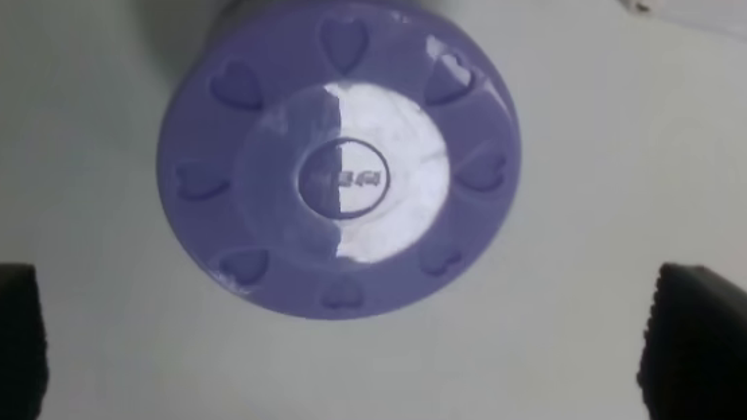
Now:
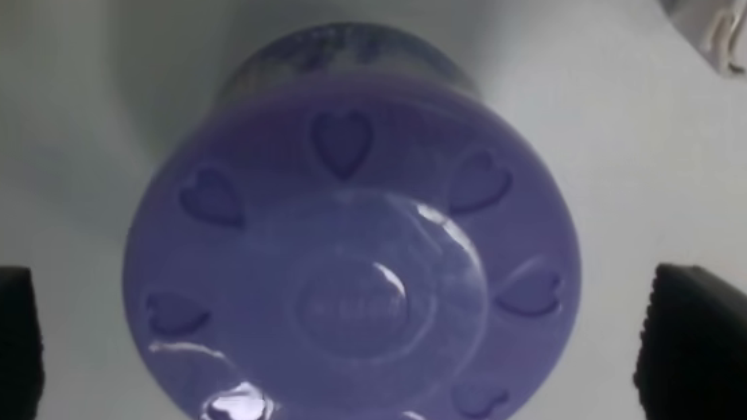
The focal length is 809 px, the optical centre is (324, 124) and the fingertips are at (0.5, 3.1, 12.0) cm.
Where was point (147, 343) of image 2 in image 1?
[174, 207]
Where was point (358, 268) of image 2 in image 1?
[350, 147]
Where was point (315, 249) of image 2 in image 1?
[318, 130]
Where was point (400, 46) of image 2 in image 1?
out of view
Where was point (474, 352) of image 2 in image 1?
[436, 218]
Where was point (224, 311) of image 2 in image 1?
[241, 180]
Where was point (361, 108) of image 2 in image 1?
[360, 17]
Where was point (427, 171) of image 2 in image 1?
[409, 70]
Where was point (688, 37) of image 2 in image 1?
out of view
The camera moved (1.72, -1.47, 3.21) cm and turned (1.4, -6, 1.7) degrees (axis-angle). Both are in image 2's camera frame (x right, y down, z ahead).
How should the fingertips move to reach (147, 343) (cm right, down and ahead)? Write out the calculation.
Same point in image 1: (174, 207)
Lens distortion: small
Without the rotation = (174, 207) rotated by (-1.4, 6, -1.7) degrees = (263, 229)
Shift in x = 263 − 147 = 116 px
Pixels from centre = 263 − 324 = -61 px
Depth = (focal length × move right − pixels from centre × move ahead) / shift = (809 × 1.72 − (-61) × 3.21) / 116 = (1391.48 − (-195.81)) / 116 = 1587.29 / 116 = 13.7 cm
Right of the camera = (x − centre x) × depth / focal length = (147 − 324) × 13.7 / 809 = -3.0 cm
Down from the camera = (y − centre y) × depth / focal length = (343 − 124) × 13.7 / 809 = 3.7 cm
Offset = (right, down, depth) − fingertips = (-3.0, 3.7, 13.7) − (0.5, 3.1, 12.0) = (-3.5, 0.6, 1.7) cm
Between the fingers? maybe
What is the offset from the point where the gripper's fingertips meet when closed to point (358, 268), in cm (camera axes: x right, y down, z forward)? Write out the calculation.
Same point in image 1: (350, 147)
Lens distortion: small
Without the rotation = (350, 147) rotated by (-1.4, 6, -1.7) degrees = (436, 165)
Shift in y = 165 − 268 = -103 px
Pixels from centre = 165 − 124 = 41 px
Depth = (focal length × move down − pixels from centre × move ahead) / shift = (809 × (-1.47) − 41 × 3.21) / (-103) = (-1189.23 − 131.61) / (-103) = -1320.84 / (-103) = 12.8 cm
Right of the camera = (x − centre x) × depth / focal length = (358 − 324) × 12.8 / 809 = 0.5 cm
Down from the camera = (y − centre y) × depth / focal length = (268 − 124) × 12.8 / 809 = 2.3 cm
Offset = (right, down, depth) − fingertips = (0.5, 2.3, 12.8) − (0.5, 3.1, 12.0) = (0.0, -0.8, 0.8) cm
Between the fingers? maybe
